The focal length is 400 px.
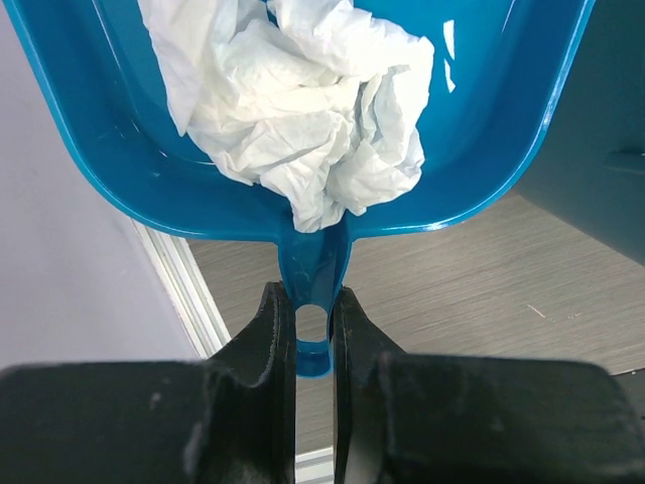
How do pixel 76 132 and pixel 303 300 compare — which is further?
pixel 303 300

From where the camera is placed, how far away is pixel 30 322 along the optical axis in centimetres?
28.4

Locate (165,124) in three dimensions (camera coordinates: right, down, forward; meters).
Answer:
(-0.046, -0.035, 0.114)

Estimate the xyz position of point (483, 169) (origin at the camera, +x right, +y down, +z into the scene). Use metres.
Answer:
(0.043, -0.020, 0.105)

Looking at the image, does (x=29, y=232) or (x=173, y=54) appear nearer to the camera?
(x=173, y=54)

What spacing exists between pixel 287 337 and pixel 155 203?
1.97 inches

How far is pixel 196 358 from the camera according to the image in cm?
45.4

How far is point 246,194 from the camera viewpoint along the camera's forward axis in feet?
0.381

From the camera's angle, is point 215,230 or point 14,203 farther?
point 14,203

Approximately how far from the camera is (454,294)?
1.328ft

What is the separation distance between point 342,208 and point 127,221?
1.262ft

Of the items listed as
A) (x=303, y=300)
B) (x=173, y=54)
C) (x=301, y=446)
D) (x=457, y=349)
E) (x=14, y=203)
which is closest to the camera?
(x=173, y=54)

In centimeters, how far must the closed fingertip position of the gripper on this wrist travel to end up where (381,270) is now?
26.0

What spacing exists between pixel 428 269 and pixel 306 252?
0.302 metres

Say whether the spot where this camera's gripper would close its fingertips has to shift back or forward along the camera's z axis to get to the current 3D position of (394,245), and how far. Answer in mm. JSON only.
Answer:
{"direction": "forward", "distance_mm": 245}

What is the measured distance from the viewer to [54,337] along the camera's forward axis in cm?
30.0

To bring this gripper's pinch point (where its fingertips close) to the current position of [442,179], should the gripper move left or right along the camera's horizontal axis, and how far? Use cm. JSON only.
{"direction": "right", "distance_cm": 3.7}

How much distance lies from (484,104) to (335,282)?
0.068 metres

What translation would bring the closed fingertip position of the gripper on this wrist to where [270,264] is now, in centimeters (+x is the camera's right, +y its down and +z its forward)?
(-5.1, 0.3, 25.8)

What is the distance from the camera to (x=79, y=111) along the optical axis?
0.094m

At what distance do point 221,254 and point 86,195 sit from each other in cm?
14.0

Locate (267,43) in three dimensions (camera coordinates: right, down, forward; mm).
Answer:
(-13, -45, 89)

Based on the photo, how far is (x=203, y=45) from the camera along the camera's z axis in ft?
0.287

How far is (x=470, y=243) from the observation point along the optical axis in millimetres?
389

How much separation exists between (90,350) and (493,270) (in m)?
0.377

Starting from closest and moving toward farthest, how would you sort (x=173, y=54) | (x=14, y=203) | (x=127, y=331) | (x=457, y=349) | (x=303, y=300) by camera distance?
(x=173, y=54) < (x=303, y=300) < (x=14, y=203) < (x=127, y=331) < (x=457, y=349)

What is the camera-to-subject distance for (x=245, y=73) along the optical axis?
8.9 cm
